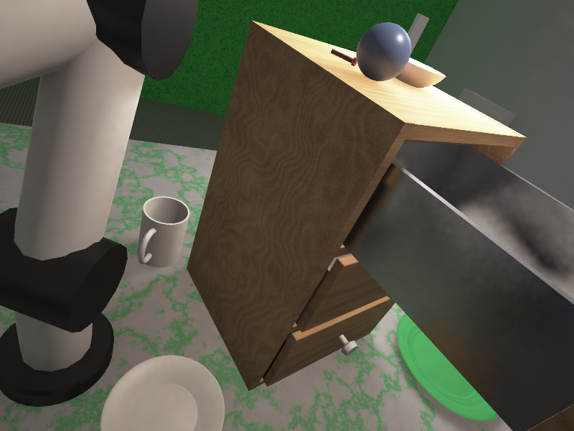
What is the true 3D distance from the bowl near (x=420, y=75) to the ball near (x=383, y=52)? I need it in centimetres. Answer in JSON.
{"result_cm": 11.5}

What's the range from the camera to the ball near (x=383, y=52)? I need it in centimetres. Answer in JSON.
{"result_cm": 33.6}

Which is further into the scene, the mug near (x=162, y=233) or the bowl near (x=420, y=75)? Answer in JSON.
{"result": "mug"}

What's the spatial distance between the mug near (x=162, y=233) and the spot at pixel (x=74, y=166)? I need it in centimetres. Answer in JSON.
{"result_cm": 30.0}

Compare the spot at pixel (x=74, y=166) with the spot at pixel (x=369, y=264): which one is closer to the camera? Answer in JSON.
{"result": "spot at pixel (x=74, y=166)"}

What's the camera depth reading for the spot at pixel (x=46, y=343)? I need it in centimetres. Answer in JSON.
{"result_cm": 37.4}

